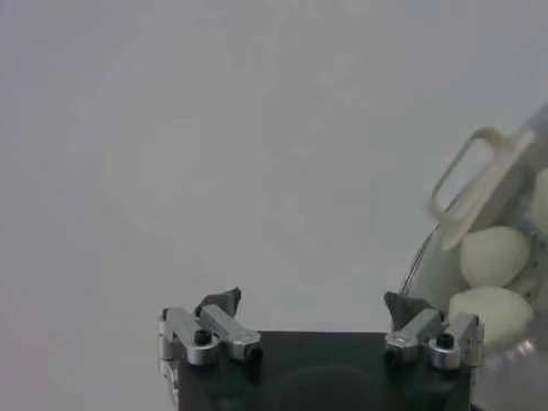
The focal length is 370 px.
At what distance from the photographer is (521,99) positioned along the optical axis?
0.590 m

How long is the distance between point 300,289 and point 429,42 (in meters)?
0.468

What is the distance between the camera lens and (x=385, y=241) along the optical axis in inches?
24.26

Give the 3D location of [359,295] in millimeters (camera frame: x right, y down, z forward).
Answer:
(147, 153, 617)

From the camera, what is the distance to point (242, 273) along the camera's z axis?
64.7 centimetres

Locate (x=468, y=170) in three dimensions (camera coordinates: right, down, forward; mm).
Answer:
(331, -60, 605)

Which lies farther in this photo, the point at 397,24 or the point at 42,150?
the point at 42,150

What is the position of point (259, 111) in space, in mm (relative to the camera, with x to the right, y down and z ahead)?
(-24, -164, 647)

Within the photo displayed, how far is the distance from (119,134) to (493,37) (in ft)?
2.171

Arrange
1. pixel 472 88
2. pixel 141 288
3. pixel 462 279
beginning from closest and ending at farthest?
pixel 462 279, pixel 472 88, pixel 141 288

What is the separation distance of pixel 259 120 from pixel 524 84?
0.451 m

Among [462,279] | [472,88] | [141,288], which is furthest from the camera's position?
[141,288]

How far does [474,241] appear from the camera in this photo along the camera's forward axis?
38.8cm

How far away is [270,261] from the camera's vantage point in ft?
2.103

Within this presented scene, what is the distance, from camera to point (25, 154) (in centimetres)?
69.0

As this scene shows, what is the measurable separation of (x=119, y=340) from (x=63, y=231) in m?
0.223

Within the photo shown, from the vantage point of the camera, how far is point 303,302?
2.066ft

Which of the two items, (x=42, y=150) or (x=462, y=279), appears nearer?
(x=462, y=279)

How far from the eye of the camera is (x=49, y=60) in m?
0.674

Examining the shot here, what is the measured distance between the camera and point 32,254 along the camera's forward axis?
2.306 feet

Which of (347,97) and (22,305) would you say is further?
(22,305)

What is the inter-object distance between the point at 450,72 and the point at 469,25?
0.270ft

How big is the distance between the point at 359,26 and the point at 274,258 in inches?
16.47
